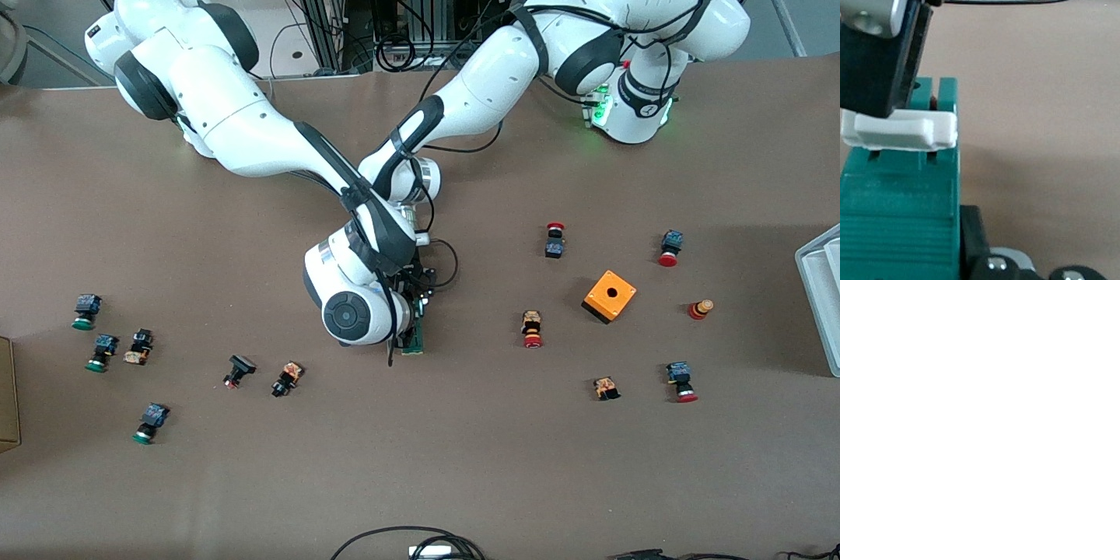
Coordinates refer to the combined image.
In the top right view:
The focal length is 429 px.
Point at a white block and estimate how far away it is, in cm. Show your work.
Pixel: (901, 130)
Opposite edges: (841, 127), (957, 132)
Apparent span = sqrt((957 - 841)**2 + (132 - 127)**2) = 116 px
True span ~ 4.0 cm
Distance = focal length * true span / apparent span = 429 * 4.0 / 116 = 14.8 cm
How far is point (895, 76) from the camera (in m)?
0.127
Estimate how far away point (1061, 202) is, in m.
0.190
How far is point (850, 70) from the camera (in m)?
0.128
